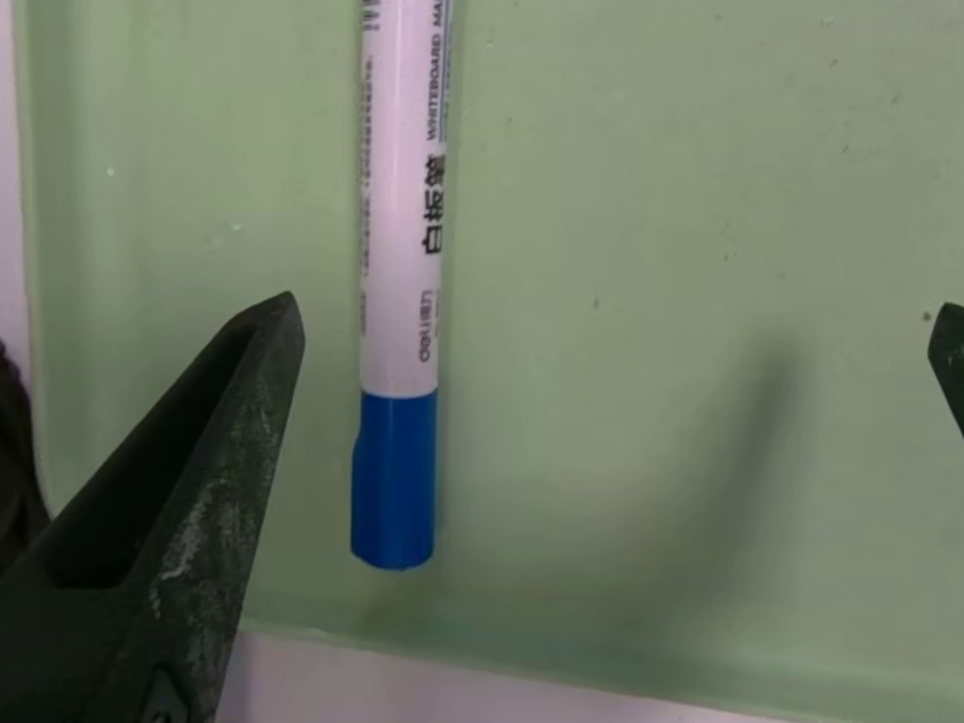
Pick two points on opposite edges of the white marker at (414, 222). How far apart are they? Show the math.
Real span: about 1.5 cm
Edge pixels: (361, 221), (443, 223)
Apparent span = sqrt((443 - 361)^2 + (223 - 221)^2) = 82 px
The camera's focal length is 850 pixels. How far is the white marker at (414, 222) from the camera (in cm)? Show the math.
Depth = focal length * real span / apparent span = 850 * 1.5 / 82 = 15.5 cm
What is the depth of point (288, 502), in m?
0.190
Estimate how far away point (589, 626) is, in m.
0.190
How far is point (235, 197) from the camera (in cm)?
17.3
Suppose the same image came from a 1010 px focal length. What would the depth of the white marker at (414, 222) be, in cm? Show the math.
Depth = focal length * real span / apparent span = 1010 * 1.5 / 82 = 18.5 cm
